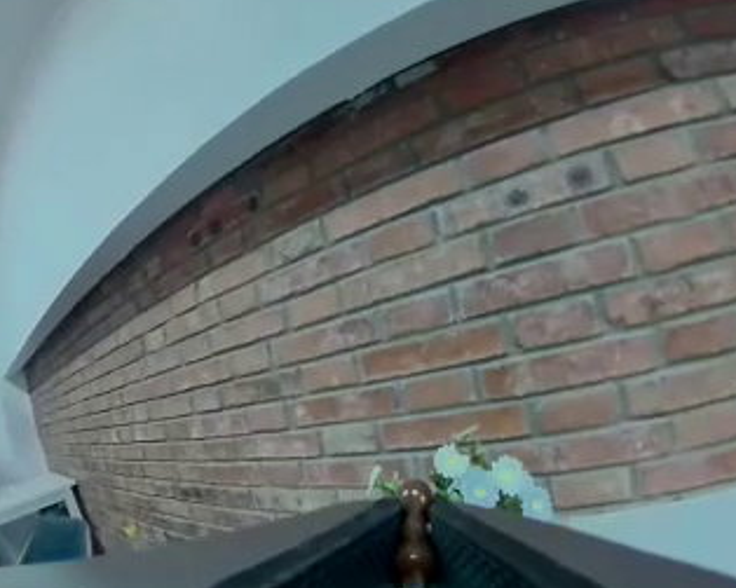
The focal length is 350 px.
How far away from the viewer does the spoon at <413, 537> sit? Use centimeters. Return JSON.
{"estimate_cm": 8.9}
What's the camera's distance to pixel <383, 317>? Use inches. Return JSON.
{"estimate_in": 20.6}
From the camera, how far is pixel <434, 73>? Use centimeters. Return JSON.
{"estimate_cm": 48.3}
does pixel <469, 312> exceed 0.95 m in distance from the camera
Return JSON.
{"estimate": false}
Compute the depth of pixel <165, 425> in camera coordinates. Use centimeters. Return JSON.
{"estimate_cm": 84.8}
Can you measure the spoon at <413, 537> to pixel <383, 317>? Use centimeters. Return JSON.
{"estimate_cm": 43.7}
